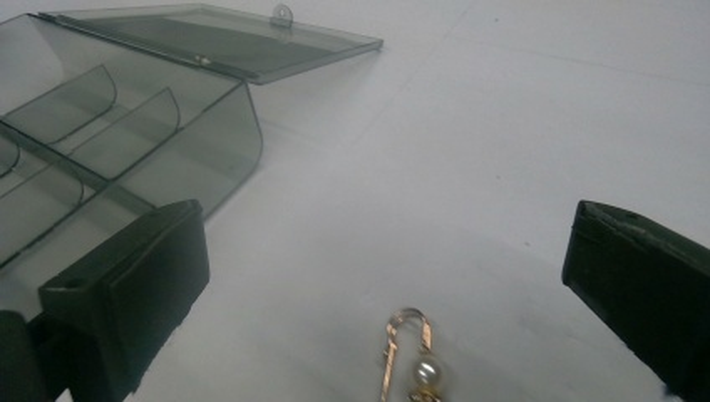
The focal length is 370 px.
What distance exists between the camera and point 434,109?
203 millimetres

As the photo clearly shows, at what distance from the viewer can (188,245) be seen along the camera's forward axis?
7.6cm

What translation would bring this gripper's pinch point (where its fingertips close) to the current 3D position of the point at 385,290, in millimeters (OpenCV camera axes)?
(3, 26, 21)

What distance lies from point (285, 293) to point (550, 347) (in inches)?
3.60

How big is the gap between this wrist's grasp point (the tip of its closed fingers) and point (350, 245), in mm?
38

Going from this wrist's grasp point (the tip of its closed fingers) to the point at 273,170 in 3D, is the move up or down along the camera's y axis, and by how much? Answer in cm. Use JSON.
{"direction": "up", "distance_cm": 2.2}

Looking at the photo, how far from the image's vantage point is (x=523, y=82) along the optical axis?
0.701ft

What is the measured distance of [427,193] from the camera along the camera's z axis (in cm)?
16.3

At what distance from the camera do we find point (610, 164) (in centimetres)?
16.7

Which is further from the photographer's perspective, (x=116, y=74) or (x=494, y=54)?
(x=494, y=54)

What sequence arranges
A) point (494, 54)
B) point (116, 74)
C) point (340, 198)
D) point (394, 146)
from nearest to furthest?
point (340, 198)
point (394, 146)
point (116, 74)
point (494, 54)

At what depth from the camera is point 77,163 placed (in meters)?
0.19

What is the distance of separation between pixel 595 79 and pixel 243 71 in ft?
0.65

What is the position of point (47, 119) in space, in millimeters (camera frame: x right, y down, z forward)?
(-187, -49, 220)

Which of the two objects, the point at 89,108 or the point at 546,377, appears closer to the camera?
the point at 546,377

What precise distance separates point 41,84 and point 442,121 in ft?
0.88

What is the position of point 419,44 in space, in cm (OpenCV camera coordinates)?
(4.5, -10.9, 25.3)

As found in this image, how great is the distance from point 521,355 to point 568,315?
23 millimetres

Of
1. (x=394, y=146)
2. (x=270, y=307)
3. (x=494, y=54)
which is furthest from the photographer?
(x=494, y=54)

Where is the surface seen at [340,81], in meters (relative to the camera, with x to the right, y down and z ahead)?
(-0.008, -0.075, 0.227)

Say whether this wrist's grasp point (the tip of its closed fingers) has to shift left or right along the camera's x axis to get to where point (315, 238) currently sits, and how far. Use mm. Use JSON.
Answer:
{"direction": "left", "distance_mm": 25}

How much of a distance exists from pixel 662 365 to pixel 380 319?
79 mm

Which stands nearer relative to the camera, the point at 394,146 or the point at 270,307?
the point at 270,307

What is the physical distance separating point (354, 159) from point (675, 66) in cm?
20.2

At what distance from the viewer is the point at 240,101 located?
15.2 centimetres

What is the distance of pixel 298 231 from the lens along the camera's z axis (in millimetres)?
154

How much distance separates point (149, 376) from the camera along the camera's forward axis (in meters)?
0.12
